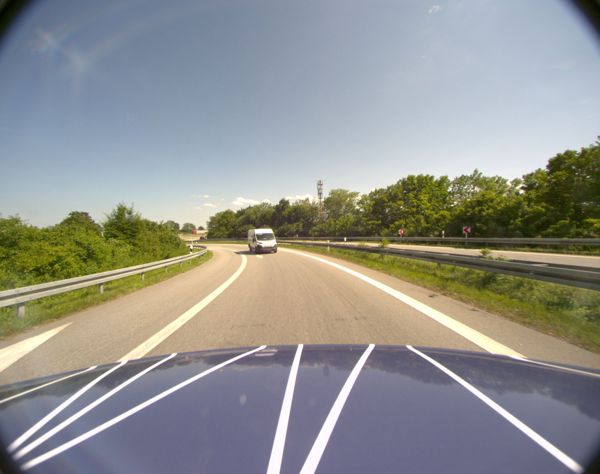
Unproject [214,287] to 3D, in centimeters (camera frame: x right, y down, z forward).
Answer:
(-317, 174, 770)

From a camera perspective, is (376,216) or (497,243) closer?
(497,243)

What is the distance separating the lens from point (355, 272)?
8805 mm

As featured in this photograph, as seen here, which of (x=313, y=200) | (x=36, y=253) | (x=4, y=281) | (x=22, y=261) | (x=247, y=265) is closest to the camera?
(x=4, y=281)

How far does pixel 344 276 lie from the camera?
26.7 feet

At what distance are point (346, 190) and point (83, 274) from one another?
4449cm

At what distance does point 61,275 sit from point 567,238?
26.0 meters

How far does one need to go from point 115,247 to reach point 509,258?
22.9 m

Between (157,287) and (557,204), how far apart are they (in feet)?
86.6

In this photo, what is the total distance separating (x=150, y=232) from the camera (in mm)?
23429

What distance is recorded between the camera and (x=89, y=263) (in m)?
10.5

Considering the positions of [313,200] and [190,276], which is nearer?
[190,276]

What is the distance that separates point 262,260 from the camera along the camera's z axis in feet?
50.5

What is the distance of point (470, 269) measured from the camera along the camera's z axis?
5.86m

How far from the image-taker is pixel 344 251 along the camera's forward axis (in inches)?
665

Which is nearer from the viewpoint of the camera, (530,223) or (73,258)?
(73,258)

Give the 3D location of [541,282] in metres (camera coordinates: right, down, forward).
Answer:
(4.81, 0.87, 4.23)

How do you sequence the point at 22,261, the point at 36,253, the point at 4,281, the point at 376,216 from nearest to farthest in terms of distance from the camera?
the point at 4,281, the point at 22,261, the point at 36,253, the point at 376,216

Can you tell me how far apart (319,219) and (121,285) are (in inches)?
1736

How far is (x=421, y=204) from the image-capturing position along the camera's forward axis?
98.7ft

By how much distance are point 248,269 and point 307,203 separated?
161 ft

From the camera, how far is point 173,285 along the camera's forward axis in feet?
27.6

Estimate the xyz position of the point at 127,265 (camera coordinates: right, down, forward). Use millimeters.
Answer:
(-9123, 1372, 11097)
